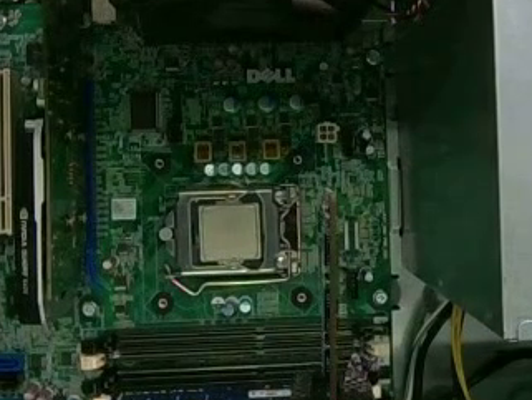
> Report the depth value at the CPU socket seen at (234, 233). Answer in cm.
35.2 cm
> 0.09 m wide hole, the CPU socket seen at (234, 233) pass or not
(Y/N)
Y
